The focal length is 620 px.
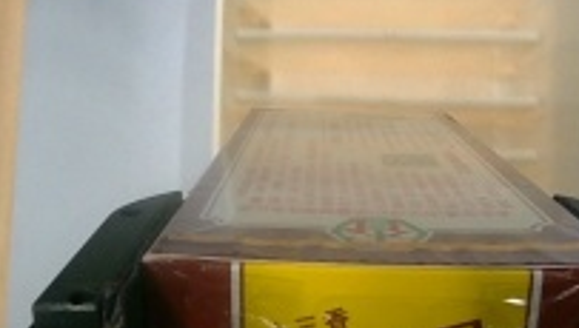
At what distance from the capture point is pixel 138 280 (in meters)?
0.07

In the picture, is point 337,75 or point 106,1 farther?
point 106,1

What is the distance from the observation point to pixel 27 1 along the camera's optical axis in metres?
0.33

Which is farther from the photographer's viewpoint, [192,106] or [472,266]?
[192,106]

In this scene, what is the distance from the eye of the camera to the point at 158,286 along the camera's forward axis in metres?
0.07

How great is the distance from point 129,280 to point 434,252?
37 mm

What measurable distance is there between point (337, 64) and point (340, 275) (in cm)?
21.9

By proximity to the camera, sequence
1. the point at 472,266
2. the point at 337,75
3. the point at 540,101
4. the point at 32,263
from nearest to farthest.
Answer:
1. the point at 472,266
2. the point at 540,101
3. the point at 337,75
4. the point at 32,263

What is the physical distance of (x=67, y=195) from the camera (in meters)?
0.31

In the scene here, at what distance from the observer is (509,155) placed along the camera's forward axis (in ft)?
0.82

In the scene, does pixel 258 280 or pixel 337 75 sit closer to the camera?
pixel 258 280

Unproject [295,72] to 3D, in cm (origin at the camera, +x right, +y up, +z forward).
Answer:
(0.3, 4.1, 28.5)

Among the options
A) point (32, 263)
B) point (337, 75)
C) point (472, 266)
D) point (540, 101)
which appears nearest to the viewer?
point (472, 266)

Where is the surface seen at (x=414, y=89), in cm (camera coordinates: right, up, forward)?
(5.5, 3.2, 27.2)

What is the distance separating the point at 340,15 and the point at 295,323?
23.4 cm

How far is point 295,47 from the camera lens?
0.942 feet

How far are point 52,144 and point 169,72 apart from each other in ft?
0.23

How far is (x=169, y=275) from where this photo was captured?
0.07 metres

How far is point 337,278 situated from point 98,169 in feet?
0.86

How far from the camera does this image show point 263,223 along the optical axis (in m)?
0.09

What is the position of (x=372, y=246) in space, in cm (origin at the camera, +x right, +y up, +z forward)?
(1.1, -1.1, 7.8)

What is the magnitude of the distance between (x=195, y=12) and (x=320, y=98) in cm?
8.8

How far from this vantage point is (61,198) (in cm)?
31.4
